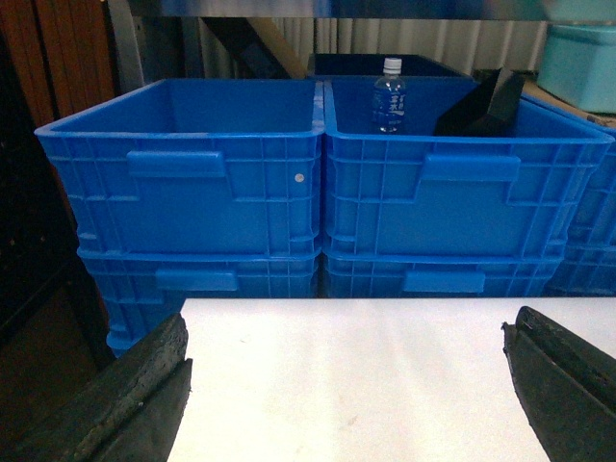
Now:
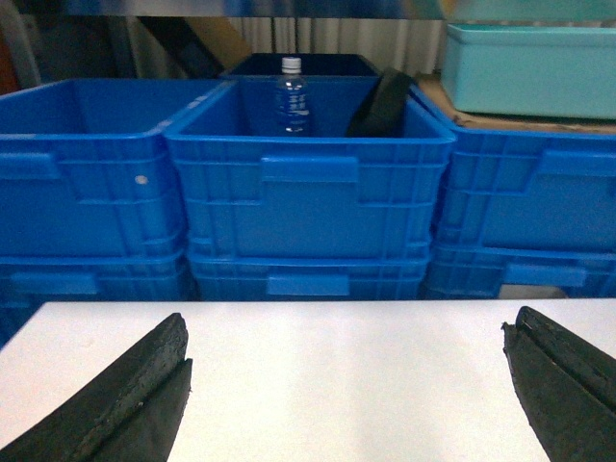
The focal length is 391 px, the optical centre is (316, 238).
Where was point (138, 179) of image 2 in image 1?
[297, 177]
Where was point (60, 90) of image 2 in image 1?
[159, 91]
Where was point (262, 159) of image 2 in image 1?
[426, 158]
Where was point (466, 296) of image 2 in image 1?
[585, 295]
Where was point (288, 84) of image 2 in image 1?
[387, 84]
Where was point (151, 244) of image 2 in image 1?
[295, 242]
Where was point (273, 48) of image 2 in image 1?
[315, 49]
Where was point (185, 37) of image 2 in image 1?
[248, 37]
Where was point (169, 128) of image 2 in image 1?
[327, 127]
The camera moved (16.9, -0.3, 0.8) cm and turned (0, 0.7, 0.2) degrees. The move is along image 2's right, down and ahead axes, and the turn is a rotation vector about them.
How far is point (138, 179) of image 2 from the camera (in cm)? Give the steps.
In image 1: (297, 177)
Lens distortion: small
Without the rotation = (297, 177) rotated by (0, -0.7, -0.2) degrees = (292, 177)
Disparity in x = 292 − 138 = 154 px
Pixels from centre = 292 − 316 = -24 px
Depth = (focal length × move right − pixels from centre × move ahead) / disparity = (391 × 16.9 − (-24) × 0.8) / 154 = (6607.9 − (-19.2)) / 154 = 6627.1 / 154 = 43.0 cm
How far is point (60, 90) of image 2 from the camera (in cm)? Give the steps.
In image 1: (159, 91)
Lens distortion: small
Without the rotation = (159, 91) rotated by (0, -0.7, -0.2) degrees = (153, 91)
Disparity in x = 153 − 60 = 93 px
Pixels from centre = 153 − 316 = -163 px
Depth = (focal length × move right − pixels from centre × move ahead) / disparity = (391 × 16.9 − (-163) × 0.8) / 93 = (6607.9 − (-130.4)) / 93 = 6738.3 / 93 = 72.5 cm
